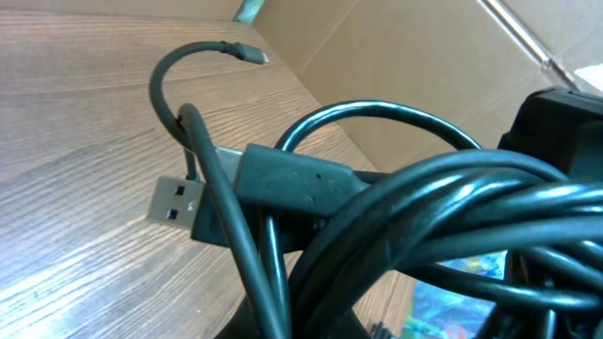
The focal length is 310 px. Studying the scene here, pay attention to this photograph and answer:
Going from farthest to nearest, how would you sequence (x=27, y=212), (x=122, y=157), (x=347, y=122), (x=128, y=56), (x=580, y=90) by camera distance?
(x=347, y=122), (x=580, y=90), (x=128, y=56), (x=122, y=157), (x=27, y=212)

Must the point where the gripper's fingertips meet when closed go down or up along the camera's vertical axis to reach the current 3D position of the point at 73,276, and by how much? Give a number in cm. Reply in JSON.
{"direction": "down", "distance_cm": 7.8}

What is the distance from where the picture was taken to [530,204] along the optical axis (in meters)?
0.07

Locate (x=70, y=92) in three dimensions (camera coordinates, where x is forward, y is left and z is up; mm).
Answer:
(432, 331, 110)

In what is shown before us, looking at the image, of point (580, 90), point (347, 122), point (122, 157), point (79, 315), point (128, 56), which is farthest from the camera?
point (347, 122)

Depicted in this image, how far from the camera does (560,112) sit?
4.29 inches

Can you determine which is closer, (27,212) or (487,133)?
(27,212)

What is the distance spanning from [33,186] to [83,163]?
5.9 cm

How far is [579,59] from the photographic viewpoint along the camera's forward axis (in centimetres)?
57.7

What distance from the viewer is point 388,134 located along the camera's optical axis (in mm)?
806

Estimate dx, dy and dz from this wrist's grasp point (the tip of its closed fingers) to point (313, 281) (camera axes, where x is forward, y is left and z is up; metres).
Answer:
(-0.025, -0.003, 0.008)

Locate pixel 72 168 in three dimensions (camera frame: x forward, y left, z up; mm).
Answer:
(377, 287, 2)

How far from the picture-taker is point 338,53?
79.7 centimetres

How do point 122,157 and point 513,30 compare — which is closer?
point 122,157

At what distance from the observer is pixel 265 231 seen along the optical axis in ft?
0.26

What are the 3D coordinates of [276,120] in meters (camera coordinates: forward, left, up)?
(0.700, 0.059, 0.114)

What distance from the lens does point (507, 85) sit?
2.104 ft

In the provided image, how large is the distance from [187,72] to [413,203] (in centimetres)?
62.7

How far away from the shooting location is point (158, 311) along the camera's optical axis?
1.142 feet

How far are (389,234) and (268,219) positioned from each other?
0.03 meters

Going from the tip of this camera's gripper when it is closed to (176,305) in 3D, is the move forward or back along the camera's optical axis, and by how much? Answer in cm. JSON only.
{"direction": "forward", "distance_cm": 26.7}

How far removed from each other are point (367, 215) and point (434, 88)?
735 mm

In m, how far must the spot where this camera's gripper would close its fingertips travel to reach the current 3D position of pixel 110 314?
0.32

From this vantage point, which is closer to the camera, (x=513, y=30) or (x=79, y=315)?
(x=79, y=315)

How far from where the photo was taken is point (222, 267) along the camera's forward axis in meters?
0.42

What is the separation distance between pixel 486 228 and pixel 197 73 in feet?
2.12

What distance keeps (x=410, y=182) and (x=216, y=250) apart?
406 millimetres
